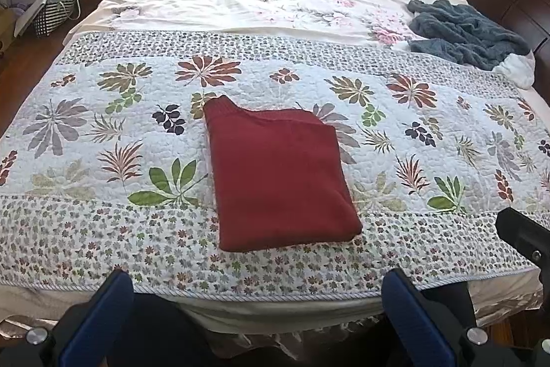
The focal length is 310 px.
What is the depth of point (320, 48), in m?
0.881
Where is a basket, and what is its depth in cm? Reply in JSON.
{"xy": [53, 11], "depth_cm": 154.9}
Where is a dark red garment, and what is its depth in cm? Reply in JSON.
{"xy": [281, 177], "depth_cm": 51.1}
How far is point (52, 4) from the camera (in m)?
1.501
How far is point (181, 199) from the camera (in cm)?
49.8
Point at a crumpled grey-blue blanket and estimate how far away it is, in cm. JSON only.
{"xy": [462, 31], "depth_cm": 98.8}
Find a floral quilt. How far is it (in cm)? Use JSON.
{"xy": [97, 141], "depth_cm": 54.3}
